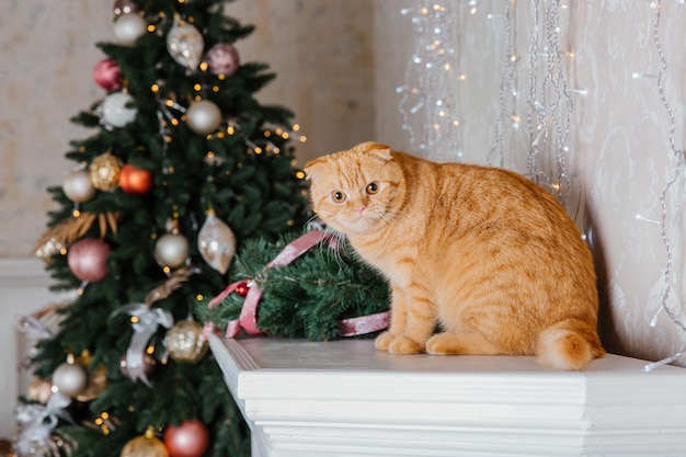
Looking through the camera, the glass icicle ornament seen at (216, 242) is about 213.5 centimeters away.
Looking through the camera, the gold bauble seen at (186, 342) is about 213.0 centimeters away.
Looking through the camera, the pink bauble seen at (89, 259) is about 215.3 centimeters away.
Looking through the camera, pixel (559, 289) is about 141.5 centimeters away.
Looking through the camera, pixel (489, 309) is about 142.8 centimeters away.
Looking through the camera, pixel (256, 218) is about 217.3 centimeters away.
